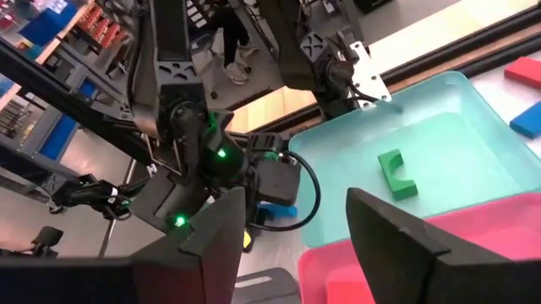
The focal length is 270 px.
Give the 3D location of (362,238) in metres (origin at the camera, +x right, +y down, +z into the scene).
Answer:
(0.030, 0.029, 0.090)

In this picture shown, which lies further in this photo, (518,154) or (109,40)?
(109,40)

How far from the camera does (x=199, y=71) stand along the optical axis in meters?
2.79

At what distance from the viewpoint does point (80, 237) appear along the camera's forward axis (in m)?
2.22

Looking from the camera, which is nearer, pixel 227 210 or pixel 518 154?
pixel 227 210

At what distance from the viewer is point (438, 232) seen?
0.225ft

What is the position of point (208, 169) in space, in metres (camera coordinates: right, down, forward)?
(-0.069, 0.019, 0.300)

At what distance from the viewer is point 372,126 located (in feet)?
1.45

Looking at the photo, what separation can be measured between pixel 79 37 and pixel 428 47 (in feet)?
14.83

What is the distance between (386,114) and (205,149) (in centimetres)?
28.8

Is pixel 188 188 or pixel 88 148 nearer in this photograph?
pixel 188 188

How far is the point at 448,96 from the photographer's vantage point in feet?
1.30

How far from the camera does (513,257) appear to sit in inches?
11.07

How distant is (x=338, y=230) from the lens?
1.291 ft

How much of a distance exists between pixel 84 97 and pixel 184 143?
316 millimetres

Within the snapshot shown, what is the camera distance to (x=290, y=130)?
22.04 inches

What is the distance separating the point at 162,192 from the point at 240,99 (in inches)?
78.70
